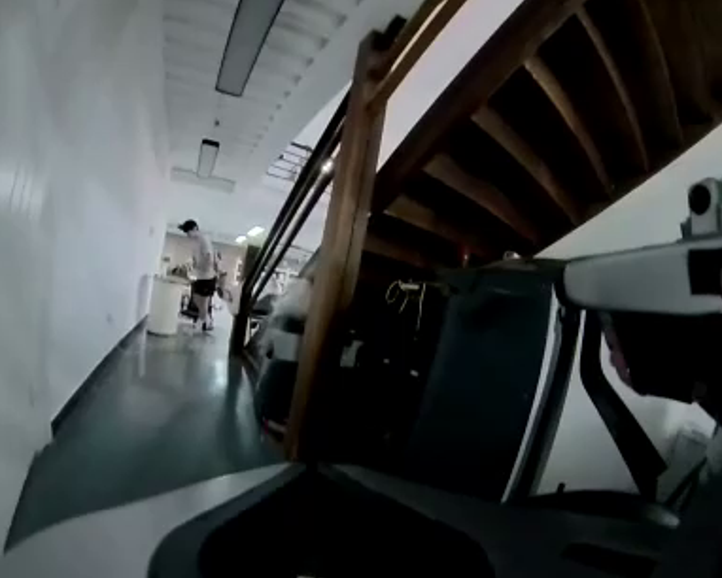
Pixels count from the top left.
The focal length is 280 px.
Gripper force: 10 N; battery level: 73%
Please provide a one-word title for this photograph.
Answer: Indoors
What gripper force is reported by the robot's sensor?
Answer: 10 N
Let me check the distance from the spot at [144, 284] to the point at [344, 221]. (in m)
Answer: 3.23
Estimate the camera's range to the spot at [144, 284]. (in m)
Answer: 3.05
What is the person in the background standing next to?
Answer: The person is standing next to a white, rounded object that resembles a bin or the end of a counter.
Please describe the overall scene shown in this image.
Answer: The image shows an interior with a white wall and a dark, glossy floor leading towards a person in the background. A dark wooden staircase rises on the right, seen from below, and dark equipment occupies the foreground. Long light fixtures are mounted on the pale ceiling.
